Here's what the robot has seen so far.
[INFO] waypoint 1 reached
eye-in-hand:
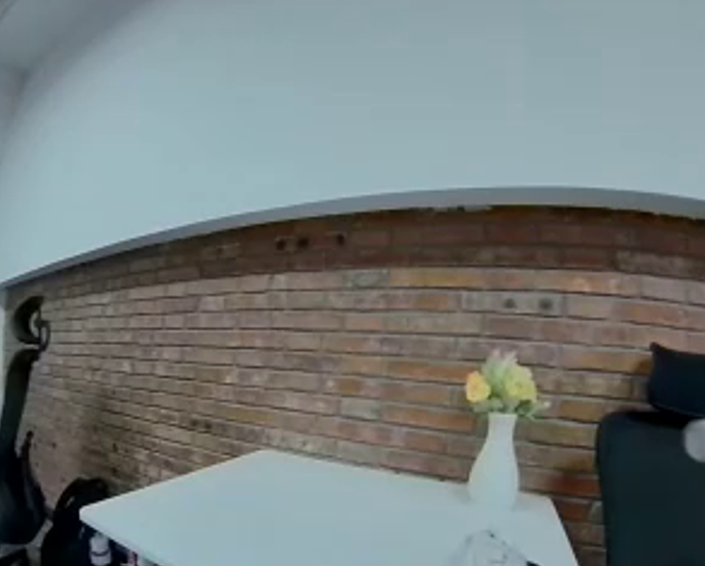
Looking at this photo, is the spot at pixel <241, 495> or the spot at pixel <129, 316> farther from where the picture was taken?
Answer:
the spot at pixel <129, 316>
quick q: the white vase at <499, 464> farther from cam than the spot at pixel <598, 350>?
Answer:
no
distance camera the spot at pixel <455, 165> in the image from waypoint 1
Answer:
about 32.6 inches
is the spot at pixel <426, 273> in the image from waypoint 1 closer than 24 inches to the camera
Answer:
no
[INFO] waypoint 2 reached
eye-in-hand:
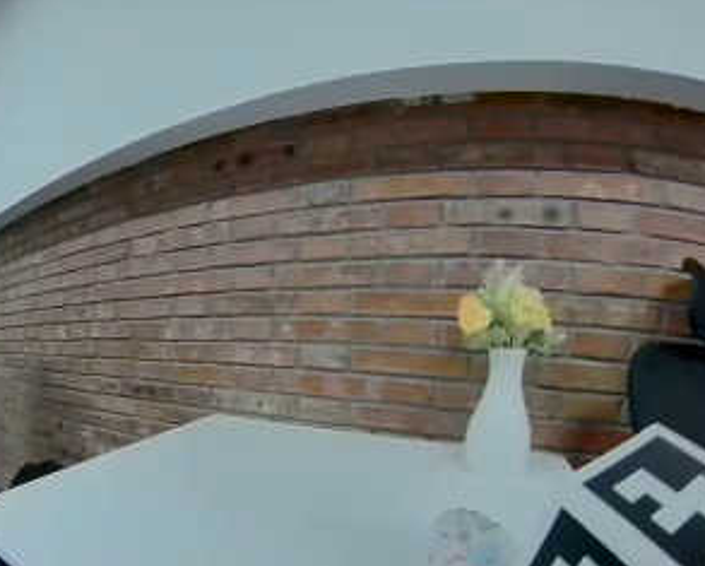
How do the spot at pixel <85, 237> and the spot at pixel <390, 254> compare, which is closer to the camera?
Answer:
the spot at pixel <390, 254>
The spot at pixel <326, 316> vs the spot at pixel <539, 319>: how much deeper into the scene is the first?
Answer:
about 10.1 inches
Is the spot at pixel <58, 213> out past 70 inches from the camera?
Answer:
no
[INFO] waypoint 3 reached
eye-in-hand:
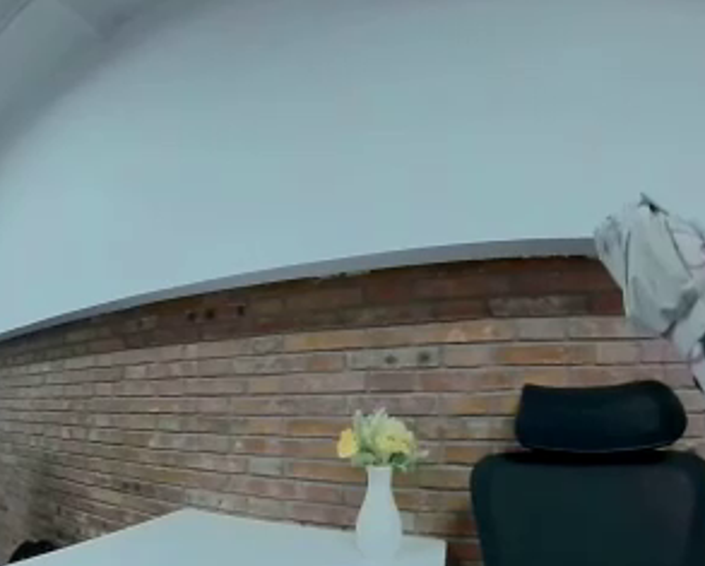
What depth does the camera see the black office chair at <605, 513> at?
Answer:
about 20.3 inches
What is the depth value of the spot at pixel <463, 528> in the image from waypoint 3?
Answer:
about 27.9 inches
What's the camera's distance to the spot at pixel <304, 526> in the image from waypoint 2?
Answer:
about 13.8 inches
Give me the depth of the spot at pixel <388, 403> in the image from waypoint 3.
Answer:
about 34.0 inches
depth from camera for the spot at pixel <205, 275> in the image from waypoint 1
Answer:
about 47.9 inches
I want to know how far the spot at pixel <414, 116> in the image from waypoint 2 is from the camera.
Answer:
about 29.9 inches
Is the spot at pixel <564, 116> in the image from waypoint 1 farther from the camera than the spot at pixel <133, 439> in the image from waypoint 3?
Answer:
no
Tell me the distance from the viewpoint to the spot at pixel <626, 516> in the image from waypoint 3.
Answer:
about 19.7 inches
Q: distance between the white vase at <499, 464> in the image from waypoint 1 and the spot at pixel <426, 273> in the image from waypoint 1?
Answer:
about 19.4 inches
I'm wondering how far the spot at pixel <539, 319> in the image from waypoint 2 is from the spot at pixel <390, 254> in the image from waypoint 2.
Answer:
about 12.7 inches
